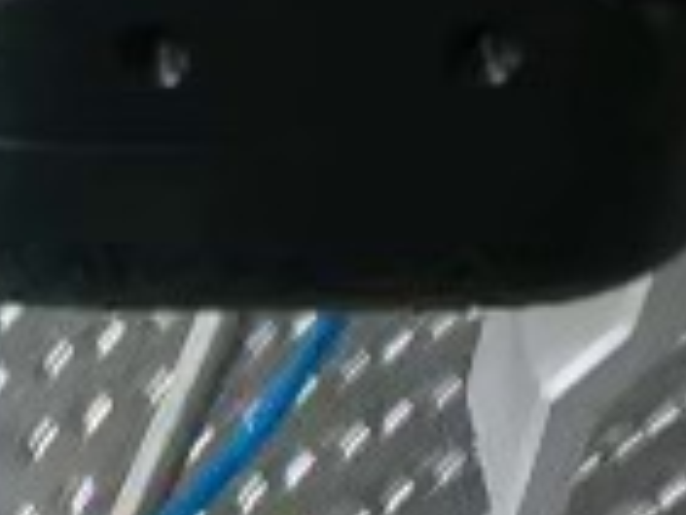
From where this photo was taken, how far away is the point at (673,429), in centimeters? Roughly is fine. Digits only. 33
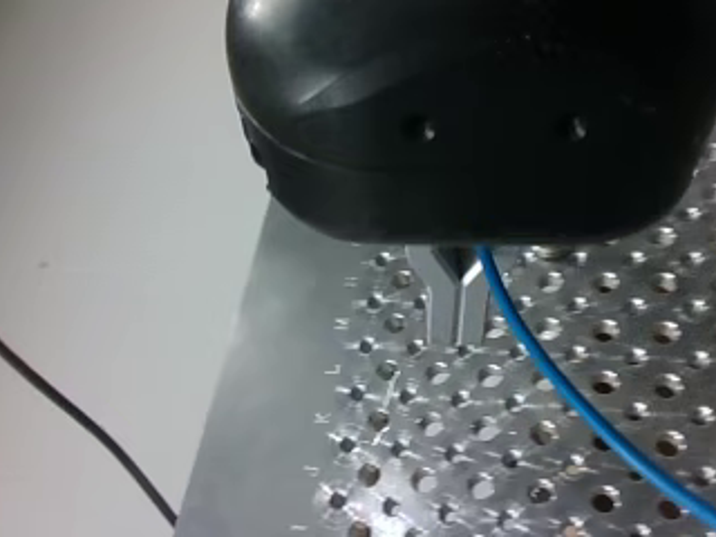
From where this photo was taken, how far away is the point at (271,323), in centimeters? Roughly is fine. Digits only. 29
